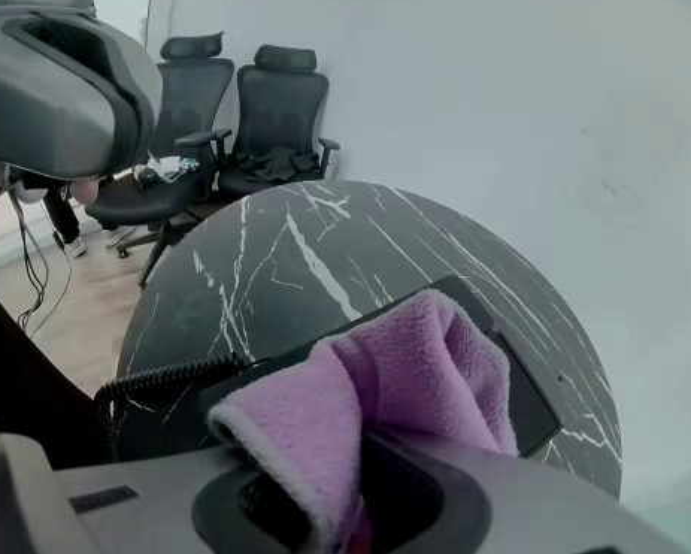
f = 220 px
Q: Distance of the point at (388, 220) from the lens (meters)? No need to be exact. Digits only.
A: 0.41
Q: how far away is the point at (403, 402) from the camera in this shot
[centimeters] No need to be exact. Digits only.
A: 9
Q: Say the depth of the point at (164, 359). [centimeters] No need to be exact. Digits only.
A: 15
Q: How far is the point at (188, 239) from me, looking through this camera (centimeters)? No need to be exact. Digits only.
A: 25
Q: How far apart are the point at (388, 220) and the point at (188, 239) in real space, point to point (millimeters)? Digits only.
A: 320
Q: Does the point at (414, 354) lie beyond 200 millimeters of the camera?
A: no
